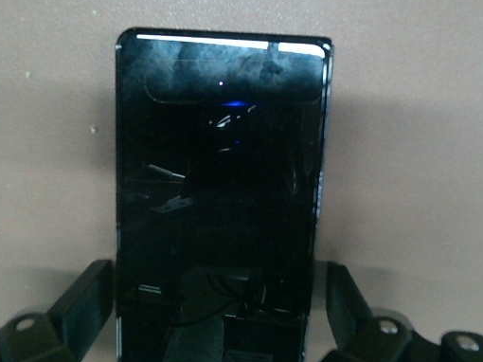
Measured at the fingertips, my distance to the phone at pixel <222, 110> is 3 inches.
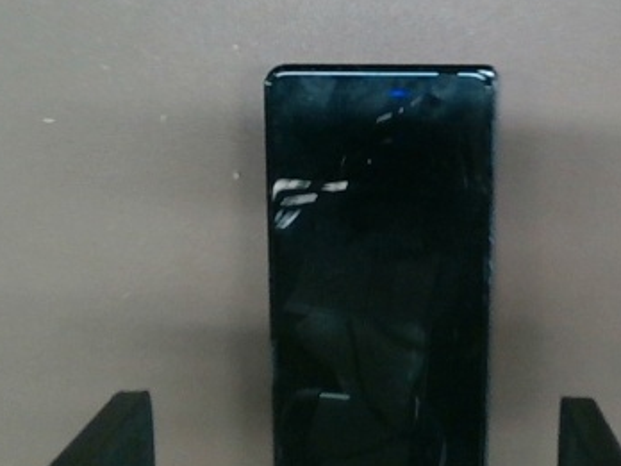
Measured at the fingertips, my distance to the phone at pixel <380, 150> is 3 inches.
